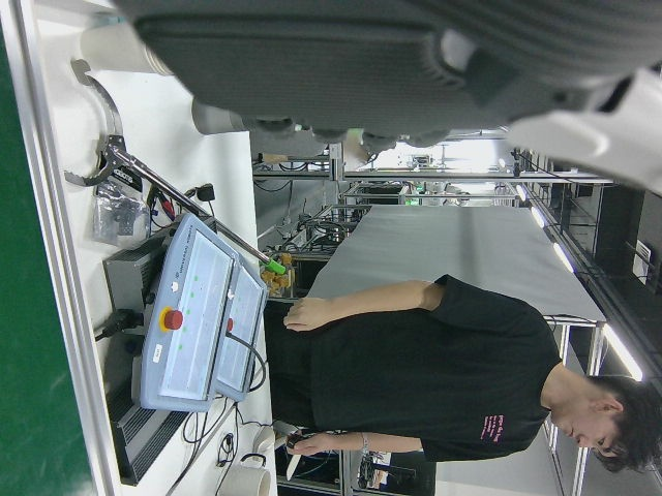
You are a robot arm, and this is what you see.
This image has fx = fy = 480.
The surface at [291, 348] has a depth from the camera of 4.2 feet.
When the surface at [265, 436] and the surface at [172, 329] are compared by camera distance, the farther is the surface at [265, 436].
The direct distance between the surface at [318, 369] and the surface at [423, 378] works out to 0.9 feet.
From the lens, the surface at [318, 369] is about 4.1 feet away.
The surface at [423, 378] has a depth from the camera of 3.9 feet.
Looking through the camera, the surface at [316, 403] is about 4.1 feet away.
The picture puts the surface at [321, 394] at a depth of 4.1 feet.
